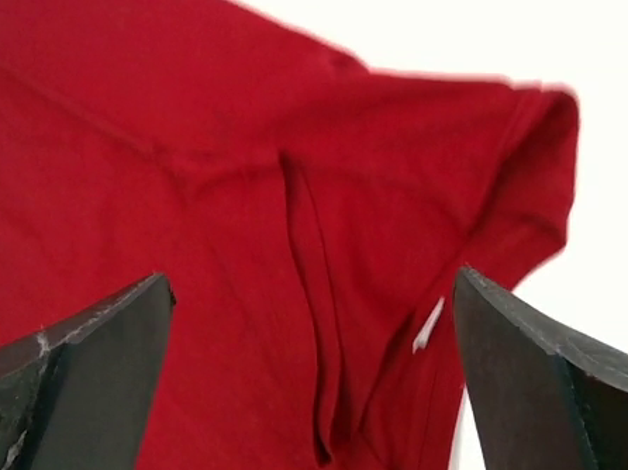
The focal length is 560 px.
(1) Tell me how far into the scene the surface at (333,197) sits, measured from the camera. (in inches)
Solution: 13 inches
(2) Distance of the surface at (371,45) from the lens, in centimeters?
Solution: 35 centimeters
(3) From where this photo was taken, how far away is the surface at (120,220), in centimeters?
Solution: 39 centimeters
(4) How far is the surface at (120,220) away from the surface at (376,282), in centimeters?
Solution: 19 centimeters
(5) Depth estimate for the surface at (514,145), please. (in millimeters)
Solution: 286 millimeters
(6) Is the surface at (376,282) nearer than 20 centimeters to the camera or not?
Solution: nope
